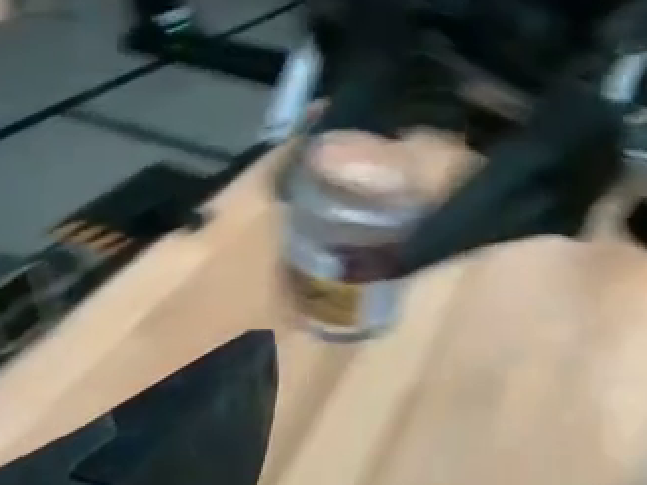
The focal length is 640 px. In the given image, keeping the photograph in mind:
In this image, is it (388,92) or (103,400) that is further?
(103,400)

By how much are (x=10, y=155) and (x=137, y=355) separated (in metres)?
2.057

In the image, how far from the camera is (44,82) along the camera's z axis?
2728 mm

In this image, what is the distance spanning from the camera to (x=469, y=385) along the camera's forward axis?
15.49 inches

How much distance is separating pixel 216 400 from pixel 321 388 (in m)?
0.317

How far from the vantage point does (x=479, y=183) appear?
0.184 m

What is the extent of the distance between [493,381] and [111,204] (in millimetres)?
1772

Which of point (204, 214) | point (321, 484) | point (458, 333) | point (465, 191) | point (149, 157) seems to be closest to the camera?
point (465, 191)

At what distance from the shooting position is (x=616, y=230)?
1.793 ft

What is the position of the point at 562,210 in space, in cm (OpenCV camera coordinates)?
(7.8, -1.0, 20.0)

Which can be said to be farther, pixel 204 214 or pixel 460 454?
pixel 204 214

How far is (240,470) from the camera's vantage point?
90mm

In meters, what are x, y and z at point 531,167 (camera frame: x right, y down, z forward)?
(0.061, -0.022, 0.183)

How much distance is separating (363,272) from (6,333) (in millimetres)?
291

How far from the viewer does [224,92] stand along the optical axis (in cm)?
277.7

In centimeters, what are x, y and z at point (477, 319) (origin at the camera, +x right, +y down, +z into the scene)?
(11.0, 5.5, 44.4)

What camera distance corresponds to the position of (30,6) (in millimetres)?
3491

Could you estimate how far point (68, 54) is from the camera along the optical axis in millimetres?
2989

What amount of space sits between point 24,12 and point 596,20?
3762 millimetres

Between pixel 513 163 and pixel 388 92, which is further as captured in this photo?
pixel 388 92

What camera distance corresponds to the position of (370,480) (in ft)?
1.113

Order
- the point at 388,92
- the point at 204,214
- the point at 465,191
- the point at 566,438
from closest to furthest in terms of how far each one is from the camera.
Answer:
the point at 465,191 < the point at 388,92 < the point at 566,438 < the point at 204,214

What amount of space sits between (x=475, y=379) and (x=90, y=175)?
6.422ft
